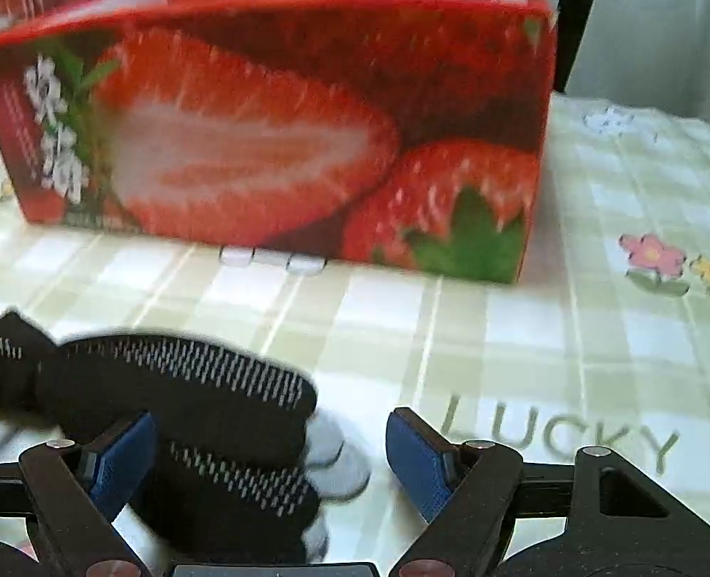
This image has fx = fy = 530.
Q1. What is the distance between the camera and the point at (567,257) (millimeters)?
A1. In camera coordinates, the point at (567,257) has a depth of 263 millimeters.

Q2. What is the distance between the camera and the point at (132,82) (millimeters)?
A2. In camera coordinates, the point at (132,82) has a depth of 221 millimeters.

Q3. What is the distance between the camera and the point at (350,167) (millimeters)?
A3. In camera coordinates, the point at (350,167) has a depth of 227 millimeters.

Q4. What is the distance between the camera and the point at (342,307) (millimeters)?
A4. In camera coordinates, the point at (342,307) has a depth of 239 millimeters.

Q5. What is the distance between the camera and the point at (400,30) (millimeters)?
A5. In camera coordinates, the point at (400,30) has a depth of 183 millimeters.

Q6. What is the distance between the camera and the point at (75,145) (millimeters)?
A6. In camera coordinates, the point at (75,145) has a depth of 253 millimeters.

